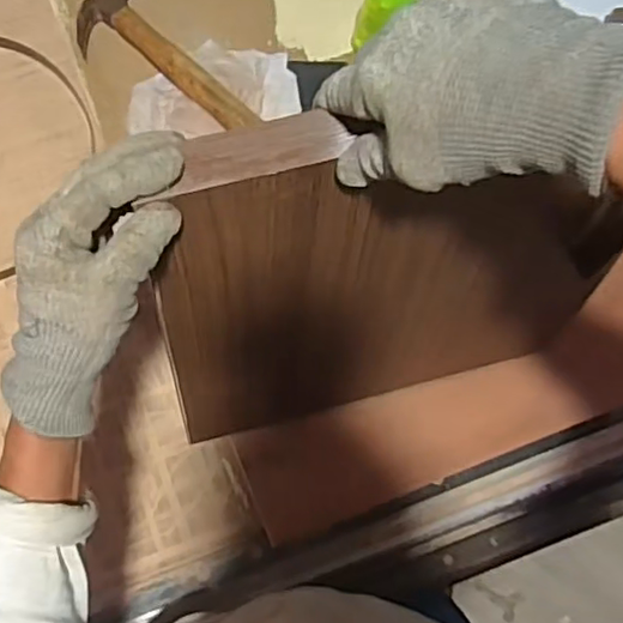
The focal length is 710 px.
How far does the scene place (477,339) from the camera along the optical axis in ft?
2.35

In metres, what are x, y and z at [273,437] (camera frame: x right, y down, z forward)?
(-0.043, 0.127, 0.706)

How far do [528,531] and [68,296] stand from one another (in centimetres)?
66.7

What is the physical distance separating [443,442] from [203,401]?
27.7cm

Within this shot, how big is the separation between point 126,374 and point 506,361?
38.6 centimetres

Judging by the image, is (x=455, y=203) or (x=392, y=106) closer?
(x=392, y=106)

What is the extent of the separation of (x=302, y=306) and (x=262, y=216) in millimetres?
123

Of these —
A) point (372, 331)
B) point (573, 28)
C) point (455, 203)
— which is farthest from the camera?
point (372, 331)

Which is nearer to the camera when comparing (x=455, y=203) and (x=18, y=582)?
(x=18, y=582)

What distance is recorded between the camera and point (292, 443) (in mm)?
715

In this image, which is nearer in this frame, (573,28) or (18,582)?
(573,28)

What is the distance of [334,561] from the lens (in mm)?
718

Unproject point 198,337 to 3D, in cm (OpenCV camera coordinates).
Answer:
(-8.8, 2.0, 52.3)

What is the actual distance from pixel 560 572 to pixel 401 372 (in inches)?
33.68

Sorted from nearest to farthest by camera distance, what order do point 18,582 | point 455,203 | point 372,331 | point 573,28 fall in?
point 573,28, point 18,582, point 455,203, point 372,331

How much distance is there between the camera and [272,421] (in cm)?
69.6

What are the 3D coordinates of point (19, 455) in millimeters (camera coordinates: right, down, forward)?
(-167, 83, 381)

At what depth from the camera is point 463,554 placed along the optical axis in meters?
0.83

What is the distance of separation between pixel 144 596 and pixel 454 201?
482 mm

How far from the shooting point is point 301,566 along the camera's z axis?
2.321 feet

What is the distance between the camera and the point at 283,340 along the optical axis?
22.78 inches

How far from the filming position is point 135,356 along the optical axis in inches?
29.06

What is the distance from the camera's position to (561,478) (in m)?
0.81
